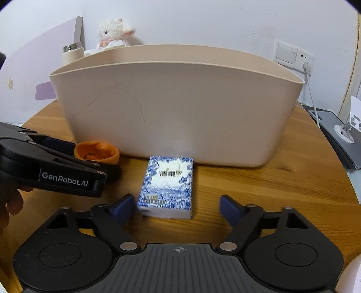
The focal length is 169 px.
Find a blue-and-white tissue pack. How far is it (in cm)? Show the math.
Pixel: (166, 187)
Edges: (141, 186), (192, 188)
Size in pixels = sqrt((192 - 141)^2 + (188 - 186)^2) = 51 px
Real size: about 4.7 cm
Distance = focal length * real size / size in pixels = 169 * 4.7 / 51 = 15.6 cm
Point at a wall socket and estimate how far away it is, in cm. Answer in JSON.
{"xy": [294, 55], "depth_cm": 42.1}
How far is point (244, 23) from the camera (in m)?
0.408
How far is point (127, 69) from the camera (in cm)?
11.9
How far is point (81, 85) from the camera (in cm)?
13.4
